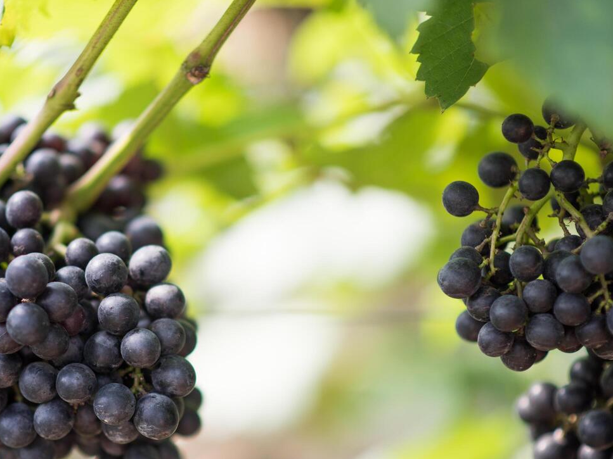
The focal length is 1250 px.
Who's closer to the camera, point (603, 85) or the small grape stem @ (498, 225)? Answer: point (603, 85)
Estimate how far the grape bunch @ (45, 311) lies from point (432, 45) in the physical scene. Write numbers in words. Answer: nineteen centimetres
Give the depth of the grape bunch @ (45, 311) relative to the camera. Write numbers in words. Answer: forty-nine centimetres
